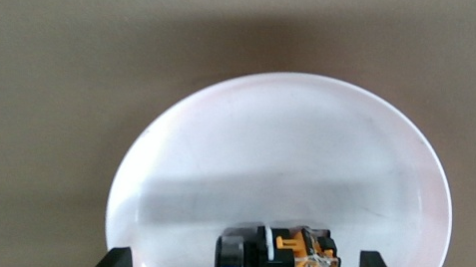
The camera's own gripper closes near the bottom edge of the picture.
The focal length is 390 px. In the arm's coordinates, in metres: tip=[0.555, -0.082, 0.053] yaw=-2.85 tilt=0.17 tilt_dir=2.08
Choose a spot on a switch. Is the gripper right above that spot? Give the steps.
Switch: pixel (277, 265)
Where the gripper would land: (250, 196)
Error right in the image ≈ 0.014 m
Error up in the image ≈ -0.025 m
Image right, in the arm's axes = (cos(yaw), sin(yaw)) = (cos(-2.85), sin(-2.85)) = (-0.958, -0.287)
Image up, in the arm's axes = (-sin(yaw), cos(yaw)) = (0.287, -0.958)
Move = error right * image right + error up * image up = 0.014 * (-0.958, -0.287) + (-0.025) * (0.287, -0.958) = (-0.021, 0.020) m
New position = tip + move = (0.555, -0.082) + (-0.021, 0.020) = (0.534, -0.062) m
Length of the move = sqrt((-0.021)^2 + 0.020^2) = 0.029 m
Lined up (within 0.02 m)? 0.029 >= 0.02, so no
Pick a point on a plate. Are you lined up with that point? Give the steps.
Plate: pixel (273, 141)
Where the gripper would land: (250, 196)
Error right in the image ≈ 0.013 m
Error up in the image ≈ 0.033 m
Image right, in the arm's axes = (cos(yaw), sin(yaw)) = (cos(-2.85), sin(-2.85)) = (-0.958, -0.287)
Image up, in the arm's axes = (-sin(yaw), cos(yaw)) = (0.287, -0.958)
Move = error right * image right + error up * image up = 0.013 * (-0.958, -0.287) + 0.033 * (0.287, -0.958) = (-0.003, -0.035) m
New position = tip + move = (0.555, -0.082) + (-0.003, -0.035) = (0.552, -0.117) m
Length of the move = sqrt((-0.003)^2 + (-0.035)^2) = 0.035 m
Lined up (within 0.02 m)? 0.035 >= 0.02, so no
